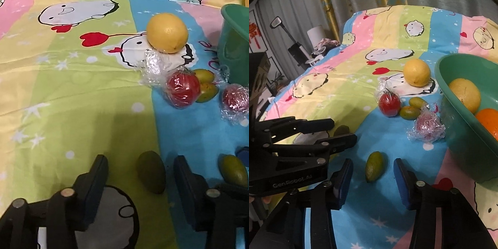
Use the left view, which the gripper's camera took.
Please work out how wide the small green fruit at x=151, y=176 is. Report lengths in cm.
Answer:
2.0 centimetres
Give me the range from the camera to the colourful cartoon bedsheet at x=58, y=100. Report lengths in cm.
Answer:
15.0 centimetres
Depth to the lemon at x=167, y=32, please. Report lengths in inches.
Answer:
7.5 inches
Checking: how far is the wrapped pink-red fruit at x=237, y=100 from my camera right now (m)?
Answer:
0.150 metres
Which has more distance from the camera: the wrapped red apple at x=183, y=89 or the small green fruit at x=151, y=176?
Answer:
The wrapped red apple
